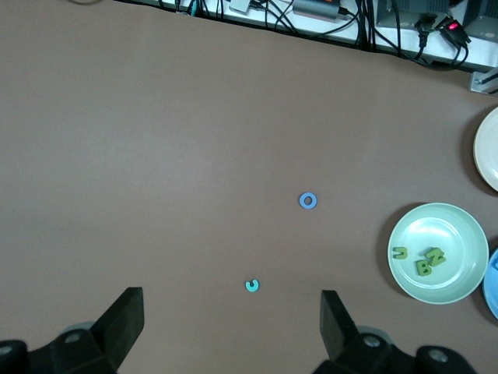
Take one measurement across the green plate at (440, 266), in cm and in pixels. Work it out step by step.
True size ~ 19.7 cm
Edges: (438, 202), (438, 303)
Size in pixels = 303 - 202 = 101 px
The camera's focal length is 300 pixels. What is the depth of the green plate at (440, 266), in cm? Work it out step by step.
Depth = focal length * true size / size in pixels = 300 * 19.7 / 101 = 58.5 cm
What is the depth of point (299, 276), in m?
0.61
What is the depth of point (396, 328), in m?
0.61
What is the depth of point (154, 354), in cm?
60.7
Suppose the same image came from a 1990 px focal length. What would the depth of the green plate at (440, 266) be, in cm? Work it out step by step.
Depth = focal length * true size / size in pixels = 1990 * 19.7 / 101 = 388.1 cm
